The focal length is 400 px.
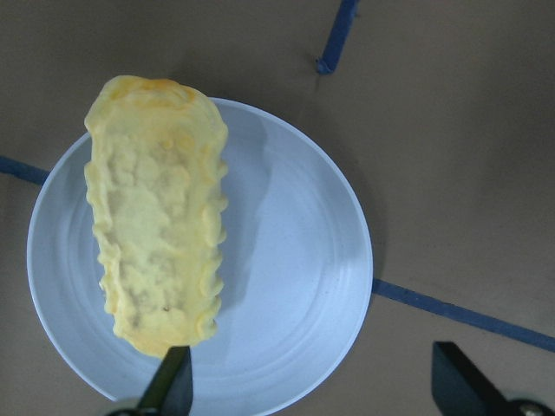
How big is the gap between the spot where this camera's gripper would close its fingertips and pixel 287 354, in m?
0.106

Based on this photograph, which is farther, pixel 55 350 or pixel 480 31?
pixel 55 350

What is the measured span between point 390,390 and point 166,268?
180 mm

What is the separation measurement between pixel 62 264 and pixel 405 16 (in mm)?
251

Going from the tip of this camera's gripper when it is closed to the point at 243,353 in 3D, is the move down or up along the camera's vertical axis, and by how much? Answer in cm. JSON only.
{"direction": "down", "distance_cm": 3.8}

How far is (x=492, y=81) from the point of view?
9.52 inches

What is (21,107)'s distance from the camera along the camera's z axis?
0.240 m

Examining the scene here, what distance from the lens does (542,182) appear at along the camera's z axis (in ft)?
0.831

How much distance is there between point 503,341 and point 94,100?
0.306m

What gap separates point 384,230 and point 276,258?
0.234ft

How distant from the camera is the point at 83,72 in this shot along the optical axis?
0.237 metres

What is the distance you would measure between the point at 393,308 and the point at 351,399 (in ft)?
0.235

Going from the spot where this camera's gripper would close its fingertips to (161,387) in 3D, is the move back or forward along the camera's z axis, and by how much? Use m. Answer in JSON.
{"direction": "back", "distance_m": 0.043}

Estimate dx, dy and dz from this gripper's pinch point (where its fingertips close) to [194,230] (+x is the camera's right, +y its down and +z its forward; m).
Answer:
(-0.054, -0.046, 0.040)

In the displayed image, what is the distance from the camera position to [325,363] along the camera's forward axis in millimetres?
248

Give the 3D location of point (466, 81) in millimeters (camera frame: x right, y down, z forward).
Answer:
(112, -76, 241)

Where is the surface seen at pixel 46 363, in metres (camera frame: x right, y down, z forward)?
(-0.158, 0.105, 0.271)

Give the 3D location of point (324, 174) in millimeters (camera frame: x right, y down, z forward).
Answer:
(26, -19, 228)

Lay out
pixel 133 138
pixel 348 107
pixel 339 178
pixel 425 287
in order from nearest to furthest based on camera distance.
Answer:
pixel 133 138
pixel 339 178
pixel 348 107
pixel 425 287

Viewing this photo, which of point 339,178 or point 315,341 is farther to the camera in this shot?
point 315,341

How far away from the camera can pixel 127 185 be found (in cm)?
19.3

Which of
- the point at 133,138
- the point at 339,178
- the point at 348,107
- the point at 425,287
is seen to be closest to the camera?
the point at 133,138

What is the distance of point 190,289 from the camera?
0.688 feet

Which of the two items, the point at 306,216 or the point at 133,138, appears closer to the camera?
the point at 133,138

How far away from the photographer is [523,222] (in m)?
0.258

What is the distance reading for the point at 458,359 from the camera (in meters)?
0.129

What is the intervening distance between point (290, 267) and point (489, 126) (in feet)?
0.494
